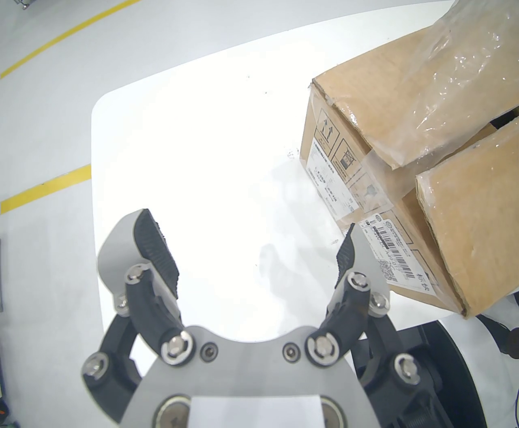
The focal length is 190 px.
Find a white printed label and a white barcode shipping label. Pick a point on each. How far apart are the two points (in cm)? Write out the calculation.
White printed label: at (332, 189), depth ≈ 26.2 cm
White barcode shipping label: at (400, 268), depth ≈ 19.5 cm
Offset across the image ≈ 10.1 cm
Depth offset = 26.2 − 19.5 = 6.7 cm
Straight-line distance = √(offset across the image² + depth offset²) = √(10.1² + 6.7²) = 12.1 cm
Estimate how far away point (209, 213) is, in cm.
34.5
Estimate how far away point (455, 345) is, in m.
0.468
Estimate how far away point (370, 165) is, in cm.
16.6
